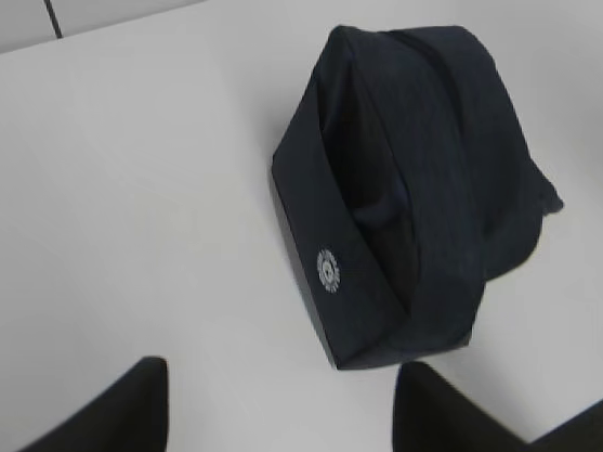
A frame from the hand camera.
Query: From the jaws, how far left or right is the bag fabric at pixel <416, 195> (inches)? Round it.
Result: Right by 3 in.
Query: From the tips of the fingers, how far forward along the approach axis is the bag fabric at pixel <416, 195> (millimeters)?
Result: 200 mm.
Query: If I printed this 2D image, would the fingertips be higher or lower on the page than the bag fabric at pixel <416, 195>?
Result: Lower.
